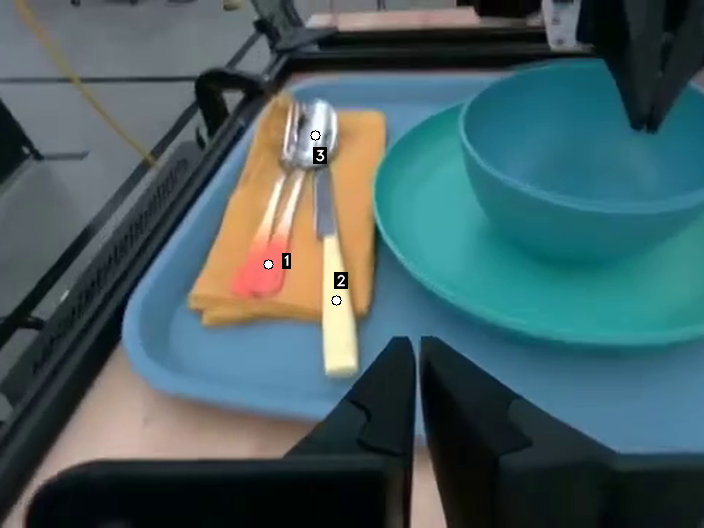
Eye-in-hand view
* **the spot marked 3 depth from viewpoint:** 395 mm.
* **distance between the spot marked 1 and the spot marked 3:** 136 mm.
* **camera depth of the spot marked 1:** 315 mm.
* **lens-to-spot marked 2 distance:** 281 mm.
